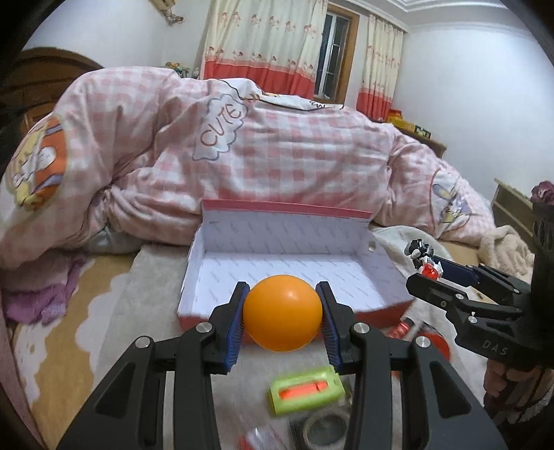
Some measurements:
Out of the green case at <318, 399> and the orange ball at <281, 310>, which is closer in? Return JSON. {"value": "orange ball"}
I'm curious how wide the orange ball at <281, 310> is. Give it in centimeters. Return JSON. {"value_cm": 3.6}
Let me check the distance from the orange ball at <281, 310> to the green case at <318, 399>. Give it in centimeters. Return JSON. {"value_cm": 14.0}
